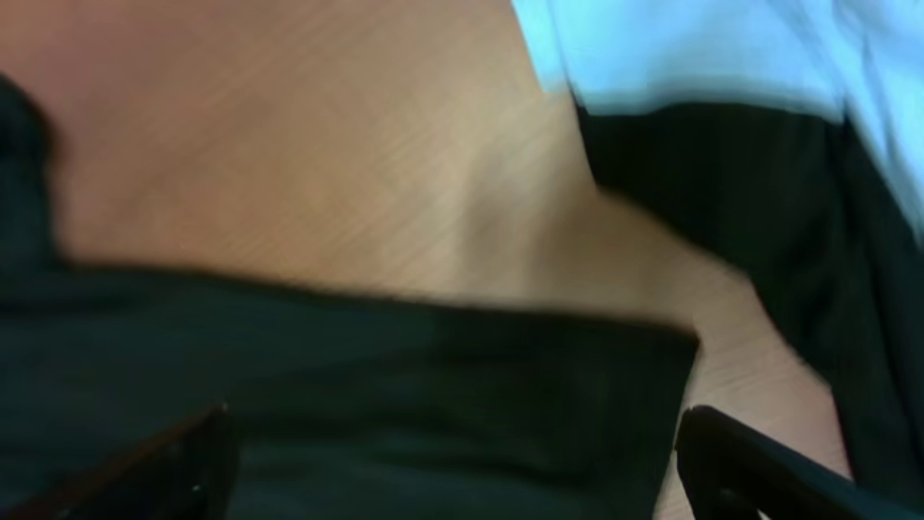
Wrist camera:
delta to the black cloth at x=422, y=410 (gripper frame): left: 2 cm, then down: 12 cm, then forward: 13 cm
